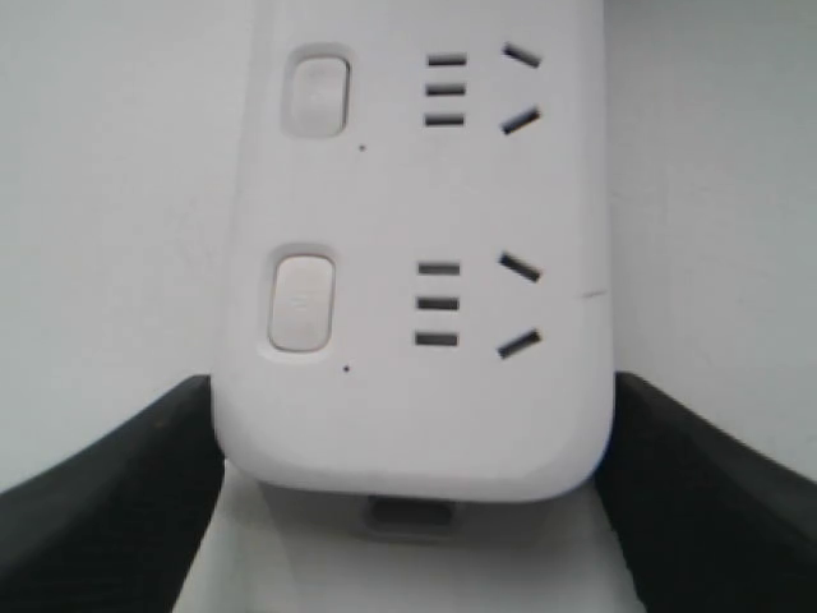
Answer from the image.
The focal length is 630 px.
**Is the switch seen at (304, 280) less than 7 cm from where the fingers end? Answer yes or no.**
yes

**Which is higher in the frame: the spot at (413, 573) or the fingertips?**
the fingertips

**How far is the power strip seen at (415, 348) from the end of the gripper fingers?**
around 25 mm

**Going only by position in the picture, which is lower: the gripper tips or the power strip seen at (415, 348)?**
the gripper tips

